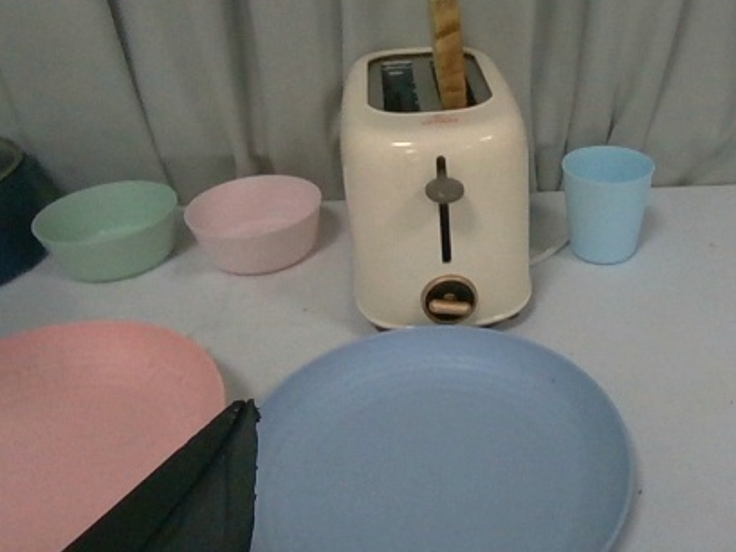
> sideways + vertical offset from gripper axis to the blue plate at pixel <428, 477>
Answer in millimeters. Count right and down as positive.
-29, 255
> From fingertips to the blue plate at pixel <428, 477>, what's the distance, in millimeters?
335
